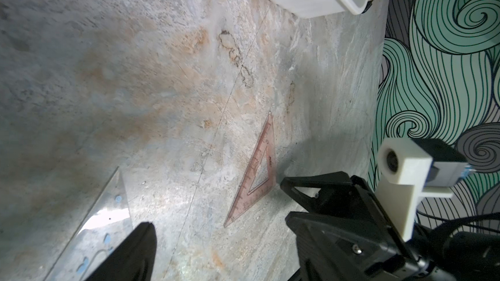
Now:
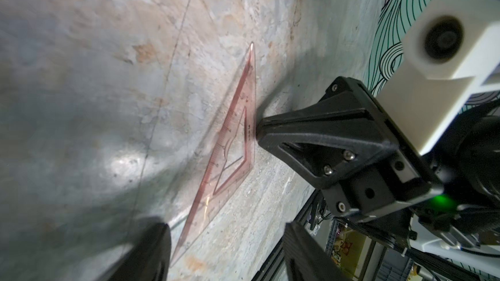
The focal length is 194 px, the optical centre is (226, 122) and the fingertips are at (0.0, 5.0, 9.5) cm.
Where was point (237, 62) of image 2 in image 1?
[251, 127]
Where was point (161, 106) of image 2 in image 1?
[211, 148]
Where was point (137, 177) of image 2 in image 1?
[196, 183]
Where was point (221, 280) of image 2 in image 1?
out of view
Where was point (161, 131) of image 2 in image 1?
[209, 161]
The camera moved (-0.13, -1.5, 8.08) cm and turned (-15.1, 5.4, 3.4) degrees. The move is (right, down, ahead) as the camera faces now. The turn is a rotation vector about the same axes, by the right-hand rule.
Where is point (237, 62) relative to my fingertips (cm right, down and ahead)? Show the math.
Match in image 1: (251, 127)
Lens distortion: small, but non-square pixels can throw off triangulation
Depth ≈ 11.3 cm
Right of the camera ≈ 0.7 cm
Down from the camera ≈ -3.3 cm
Offset = (right, down, depth) - fingertips = (0.7, -3.3, 11.3) - (0.0, 5.0, 9.5) = (0.7, -8.3, 1.8) cm
Would closing now pinch that exact spot? no
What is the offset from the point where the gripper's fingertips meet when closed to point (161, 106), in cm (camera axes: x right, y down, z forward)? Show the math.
Match in image 1: (211, 148)
Lens distortion: small
Without the rotation = (211, 148) rotated by (15.1, -5.4, -3.4) degrees = (192, 98)
Disparity in x = 192 - 161 = 31 px
Pixels from centre = 192 - 226 = -34 px
Depth = (focal length · move right - pixels from centre · move ahead) / disparity = (194 · (-0.13) - (-34) · 8.08) / 31 = (-25.22 - (-274.72)) / 31 = 249.5 / 31 = 8.0 cm
Right of the camera = (x - centre x) · depth / focal length = (161 - 226) · 8.0 / 194 = -2.7 cm
Down from the camera = (y - centre y) · depth / focal length = (106 - 122) · 8.0 / 194 = -0.7 cm
Offset = (right, down, depth) - fingertips = (-2.7, -0.7, 8.0) - (0.0, 5.0, 9.5) = (-2.7, -5.7, -1.5) cm
Would closing now pinch that exact spot? no
